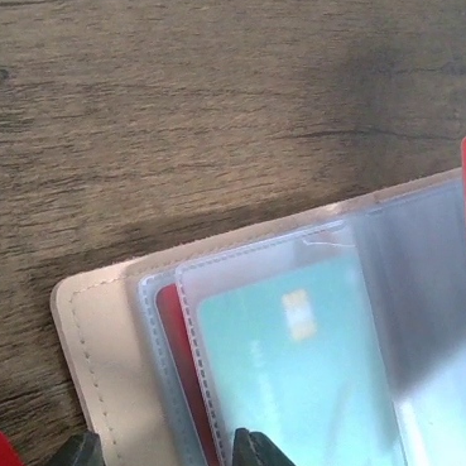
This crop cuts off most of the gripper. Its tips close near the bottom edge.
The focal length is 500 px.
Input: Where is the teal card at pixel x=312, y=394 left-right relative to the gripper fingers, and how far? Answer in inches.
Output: 1.3 inches right
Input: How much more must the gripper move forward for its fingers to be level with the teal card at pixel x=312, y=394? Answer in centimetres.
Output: 2.3 centimetres
